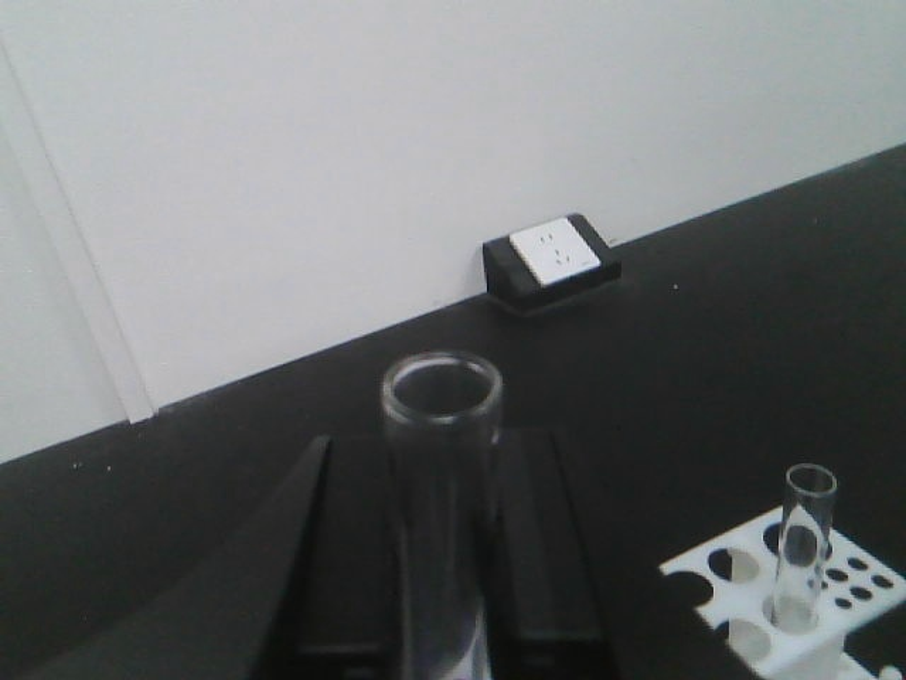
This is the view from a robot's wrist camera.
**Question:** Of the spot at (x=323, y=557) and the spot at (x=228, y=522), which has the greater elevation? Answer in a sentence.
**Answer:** It's the spot at (x=323, y=557).

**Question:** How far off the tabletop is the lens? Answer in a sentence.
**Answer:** It's 38.6 centimeters up.

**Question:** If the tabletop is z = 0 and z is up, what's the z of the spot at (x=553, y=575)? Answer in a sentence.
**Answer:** It's 32.0 centimeters up.

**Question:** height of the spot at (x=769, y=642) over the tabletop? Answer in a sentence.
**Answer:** It's 9.5 centimeters up.

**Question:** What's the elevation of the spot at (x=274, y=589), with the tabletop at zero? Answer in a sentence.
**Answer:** It's 32.9 centimeters up.

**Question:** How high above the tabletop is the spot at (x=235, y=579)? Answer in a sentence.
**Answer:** It's 32.9 centimeters up.

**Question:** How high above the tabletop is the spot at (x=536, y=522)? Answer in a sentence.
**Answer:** Its height is 31.8 centimeters.

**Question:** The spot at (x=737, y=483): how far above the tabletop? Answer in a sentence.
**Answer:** Its height is 0.0 centimeters.

